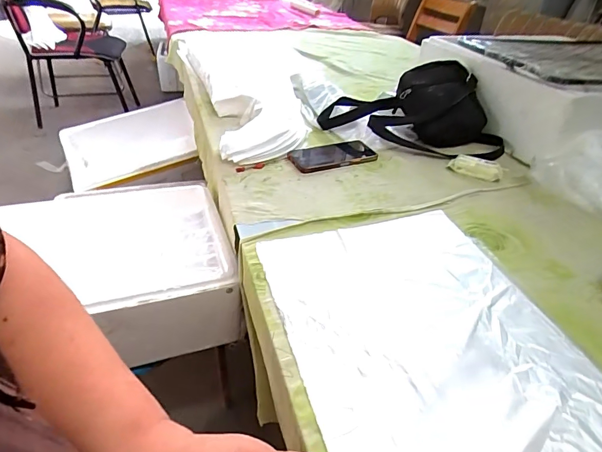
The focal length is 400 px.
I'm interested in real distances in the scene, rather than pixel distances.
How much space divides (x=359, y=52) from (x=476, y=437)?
1389mm

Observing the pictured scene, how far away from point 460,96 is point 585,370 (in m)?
0.60

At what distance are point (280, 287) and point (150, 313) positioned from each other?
8.17 inches

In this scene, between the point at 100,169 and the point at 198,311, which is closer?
the point at 198,311

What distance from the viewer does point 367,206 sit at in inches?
25.99

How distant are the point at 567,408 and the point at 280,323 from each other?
11.46 inches

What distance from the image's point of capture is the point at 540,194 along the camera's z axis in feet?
2.25

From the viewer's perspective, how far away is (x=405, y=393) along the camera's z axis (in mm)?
389

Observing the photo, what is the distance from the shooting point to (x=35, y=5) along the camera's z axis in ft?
6.08

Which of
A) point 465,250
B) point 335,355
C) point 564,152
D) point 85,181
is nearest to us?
point 335,355

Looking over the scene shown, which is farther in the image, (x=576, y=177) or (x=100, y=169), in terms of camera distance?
(x=100, y=169)

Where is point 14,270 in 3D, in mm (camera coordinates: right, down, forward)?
(-208, 32, 294)

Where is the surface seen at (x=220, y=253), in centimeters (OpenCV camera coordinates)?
(-13.3, 4.5, 66.7)

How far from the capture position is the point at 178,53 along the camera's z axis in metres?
1.33

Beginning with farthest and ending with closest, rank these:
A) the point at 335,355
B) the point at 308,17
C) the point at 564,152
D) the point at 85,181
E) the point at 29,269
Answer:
the point at 308,17 → the point at 85,181 → the point at 564,152 → the point at 335,355 → the point at 29,269

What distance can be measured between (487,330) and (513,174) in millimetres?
396

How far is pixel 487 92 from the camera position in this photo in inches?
34.52

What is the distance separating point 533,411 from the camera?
0.36 metres

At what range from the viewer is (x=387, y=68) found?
139.2 centimetres

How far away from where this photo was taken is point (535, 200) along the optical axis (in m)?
0.68

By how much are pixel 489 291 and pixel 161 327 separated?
0.46 m

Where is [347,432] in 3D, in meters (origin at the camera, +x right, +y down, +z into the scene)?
(0.041, 0.184, 0.361)
